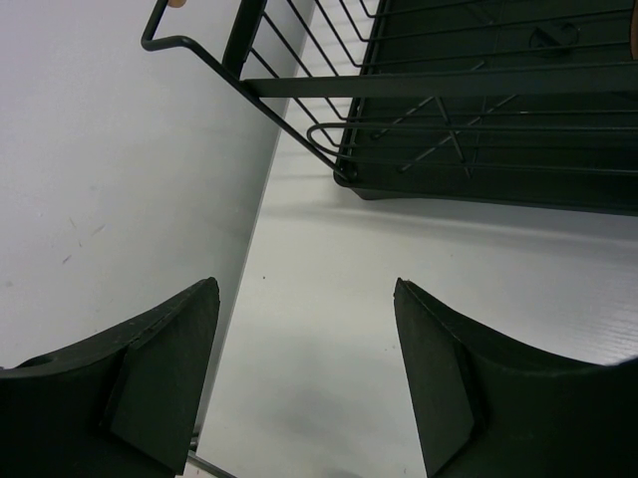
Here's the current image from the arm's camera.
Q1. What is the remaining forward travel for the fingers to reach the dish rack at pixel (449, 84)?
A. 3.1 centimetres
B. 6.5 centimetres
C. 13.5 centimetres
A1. B.

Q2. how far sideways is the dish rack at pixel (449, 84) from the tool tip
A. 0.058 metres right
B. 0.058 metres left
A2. A.

